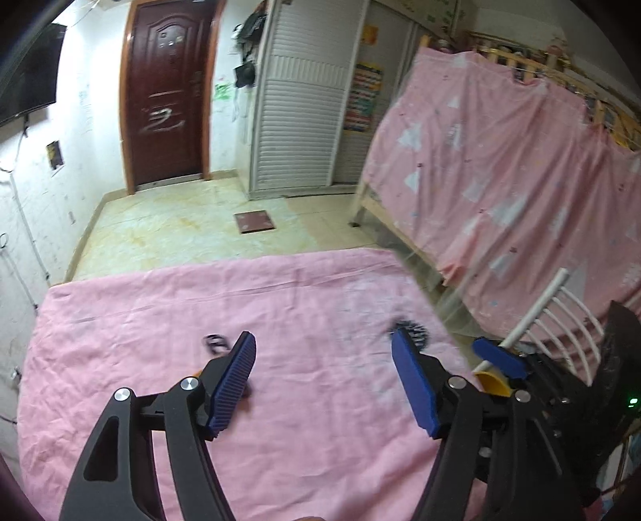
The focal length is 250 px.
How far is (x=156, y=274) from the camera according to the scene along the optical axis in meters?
0.269

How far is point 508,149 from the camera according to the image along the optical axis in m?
0.839

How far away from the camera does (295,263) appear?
32.7 cm

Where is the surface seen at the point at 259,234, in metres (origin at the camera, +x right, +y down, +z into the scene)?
(-0.438, -0.268, 1.656)

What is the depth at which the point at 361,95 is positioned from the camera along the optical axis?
174.9 centimetres

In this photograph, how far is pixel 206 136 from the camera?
1888 mm

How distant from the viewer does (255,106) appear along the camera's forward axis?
144.0 cm

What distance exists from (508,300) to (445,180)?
0.739 m

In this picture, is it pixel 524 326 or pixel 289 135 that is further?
pixel 289 135

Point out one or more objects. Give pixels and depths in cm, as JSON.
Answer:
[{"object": "pink sheet", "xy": [240, 320], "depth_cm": 25.8}]

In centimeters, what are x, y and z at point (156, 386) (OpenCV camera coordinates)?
(-15.9, 10.9, 17.9)

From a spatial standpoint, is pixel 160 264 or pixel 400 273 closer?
pixel 400 273

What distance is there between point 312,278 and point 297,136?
6.039 ft

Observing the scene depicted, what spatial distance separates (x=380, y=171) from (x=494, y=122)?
851 mm

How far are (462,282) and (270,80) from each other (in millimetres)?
1812

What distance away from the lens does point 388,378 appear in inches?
9.24

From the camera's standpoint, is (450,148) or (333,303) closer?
(333,303)

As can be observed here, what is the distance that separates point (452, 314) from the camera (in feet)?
3.973
